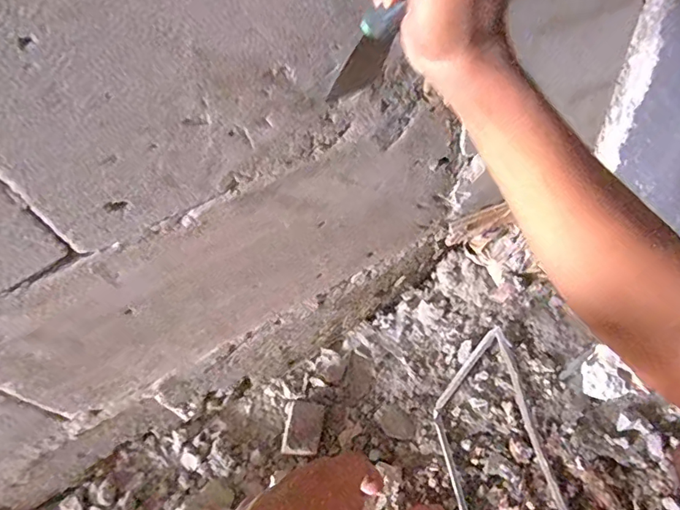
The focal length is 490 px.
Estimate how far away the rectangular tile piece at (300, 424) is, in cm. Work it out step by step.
Edges: (308, 400), (299, 456)
Physical span ≈ 7.5 cm
Span in pixels = sqrt((308 - 299)^2 + (456 - 400)^2) = 57 px
Distance = focal length * physical span / span in pixels = 490 * 7.5 / 57 = 64.5 cm
